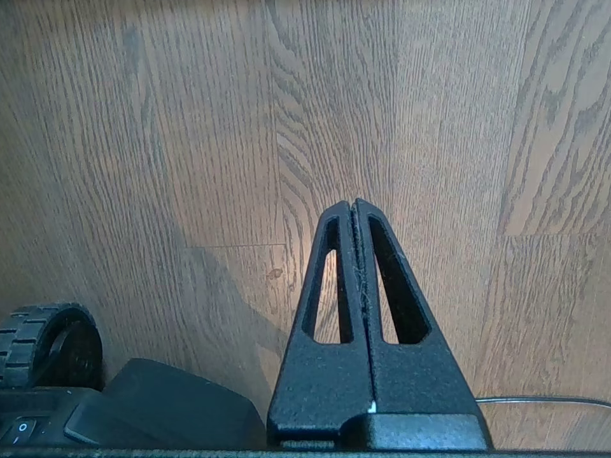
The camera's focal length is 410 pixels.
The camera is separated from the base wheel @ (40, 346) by 43.5 cm.
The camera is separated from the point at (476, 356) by 53.4 cm.
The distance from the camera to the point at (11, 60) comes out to 41.5 cm.
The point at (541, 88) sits 40.3 cm from the camera.
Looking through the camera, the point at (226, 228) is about 48.0 cm away.
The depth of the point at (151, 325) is 53.9 cm.
